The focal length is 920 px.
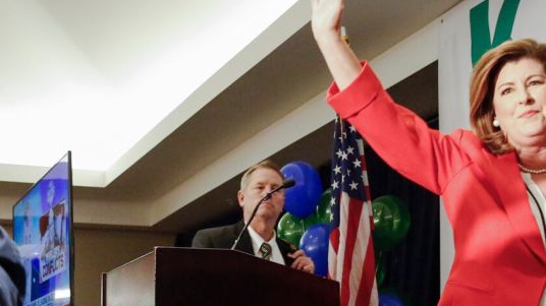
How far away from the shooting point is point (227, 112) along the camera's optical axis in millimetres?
6423

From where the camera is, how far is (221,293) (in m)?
2.04

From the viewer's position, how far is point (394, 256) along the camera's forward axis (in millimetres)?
5488

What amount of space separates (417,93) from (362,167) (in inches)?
60.8

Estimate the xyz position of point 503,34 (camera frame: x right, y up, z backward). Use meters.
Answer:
(1.01, 0.52, -3.97)

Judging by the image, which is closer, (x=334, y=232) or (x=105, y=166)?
(x=334, y=232)

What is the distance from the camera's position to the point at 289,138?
6.37m

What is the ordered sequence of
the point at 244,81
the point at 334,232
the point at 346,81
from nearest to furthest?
1. the point at 346,81
2. the point at 334,232
3. the point at 244,81

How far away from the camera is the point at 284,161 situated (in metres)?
6.86

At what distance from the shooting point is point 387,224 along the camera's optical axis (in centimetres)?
422

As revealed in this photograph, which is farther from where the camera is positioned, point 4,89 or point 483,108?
point 4,89

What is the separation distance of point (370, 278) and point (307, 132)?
8.07 feet

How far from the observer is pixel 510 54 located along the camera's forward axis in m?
2.05

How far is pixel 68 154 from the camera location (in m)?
4.11

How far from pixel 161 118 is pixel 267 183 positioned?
405cm

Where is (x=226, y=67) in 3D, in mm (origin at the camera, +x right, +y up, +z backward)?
(-287, 537, -5877)

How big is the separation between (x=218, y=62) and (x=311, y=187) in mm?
2140

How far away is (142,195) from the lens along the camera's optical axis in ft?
31.0

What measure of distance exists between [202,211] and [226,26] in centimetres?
326

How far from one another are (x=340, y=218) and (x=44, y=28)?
12.6 ft

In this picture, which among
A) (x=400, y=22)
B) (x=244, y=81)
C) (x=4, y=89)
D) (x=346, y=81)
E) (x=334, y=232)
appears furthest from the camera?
(x=4, y=89)

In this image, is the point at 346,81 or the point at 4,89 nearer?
the point at 346,81

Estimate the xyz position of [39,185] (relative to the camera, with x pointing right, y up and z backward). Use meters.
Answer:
(-1.17, -0.17, -4.69)
